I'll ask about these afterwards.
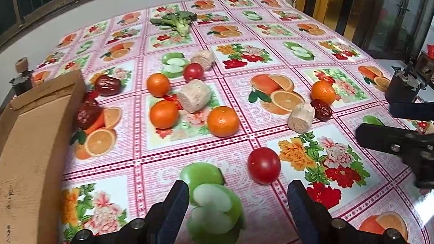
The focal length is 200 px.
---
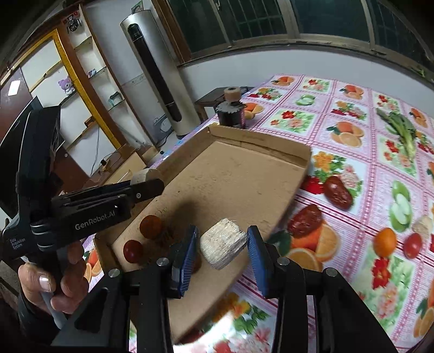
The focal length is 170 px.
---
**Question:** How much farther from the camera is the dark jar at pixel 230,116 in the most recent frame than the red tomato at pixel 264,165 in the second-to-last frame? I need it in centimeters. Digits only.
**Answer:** 14.1

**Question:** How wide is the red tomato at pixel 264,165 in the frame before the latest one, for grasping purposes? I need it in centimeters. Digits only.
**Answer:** 2.9

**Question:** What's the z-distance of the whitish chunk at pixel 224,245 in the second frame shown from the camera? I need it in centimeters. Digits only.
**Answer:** 10.2

